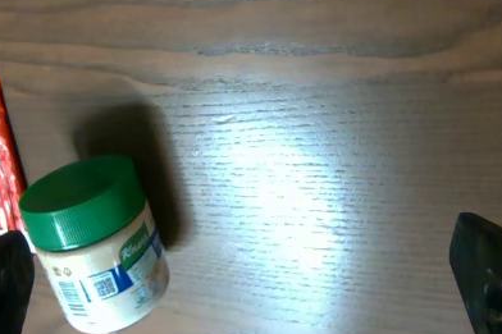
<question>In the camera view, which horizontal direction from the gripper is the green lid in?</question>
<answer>left</answer>
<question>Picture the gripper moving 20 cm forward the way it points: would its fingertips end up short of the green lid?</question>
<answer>Nope</answer>
